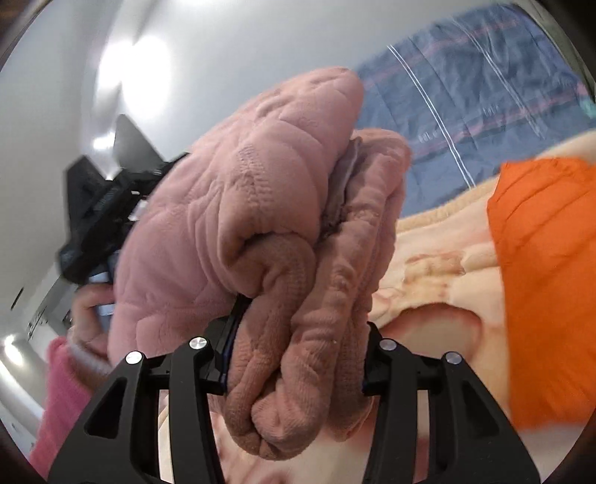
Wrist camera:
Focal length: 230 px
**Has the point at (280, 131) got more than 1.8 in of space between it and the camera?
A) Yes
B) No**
A)

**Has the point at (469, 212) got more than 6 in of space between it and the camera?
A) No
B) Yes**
B)

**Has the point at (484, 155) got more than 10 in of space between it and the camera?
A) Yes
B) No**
A)

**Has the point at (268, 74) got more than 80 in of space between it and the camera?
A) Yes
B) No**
B)

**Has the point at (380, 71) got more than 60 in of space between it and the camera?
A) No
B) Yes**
A)

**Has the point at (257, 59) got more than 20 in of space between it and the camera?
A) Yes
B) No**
A)

